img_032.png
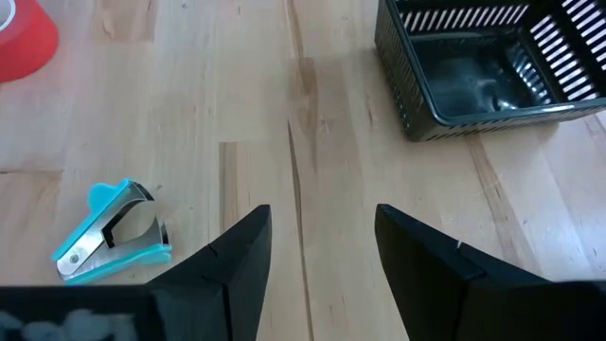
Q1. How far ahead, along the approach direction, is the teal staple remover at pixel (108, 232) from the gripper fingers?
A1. 3.8 cm.

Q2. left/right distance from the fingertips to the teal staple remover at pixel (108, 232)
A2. Left by 10.8 cm.

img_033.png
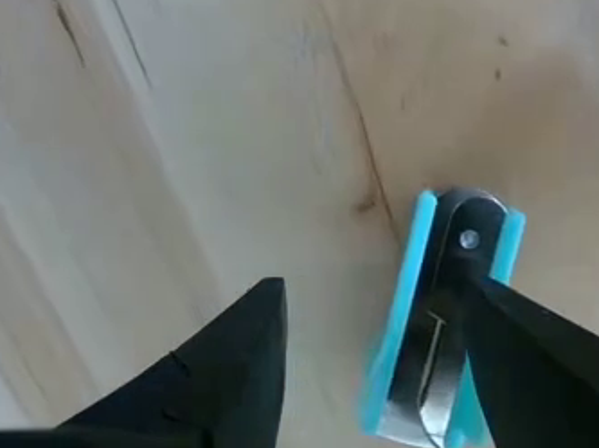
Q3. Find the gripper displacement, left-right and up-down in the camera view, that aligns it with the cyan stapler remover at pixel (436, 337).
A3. Right by 1.0 cm, down by 1.1 cm.

